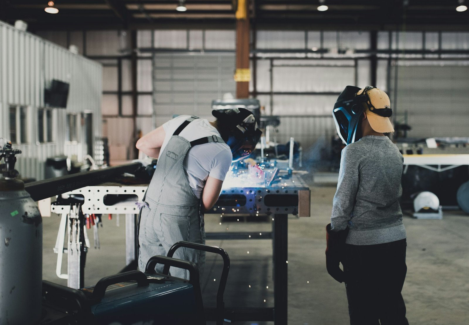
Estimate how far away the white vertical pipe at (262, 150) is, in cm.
460.9
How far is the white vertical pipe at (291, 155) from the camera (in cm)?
434.4
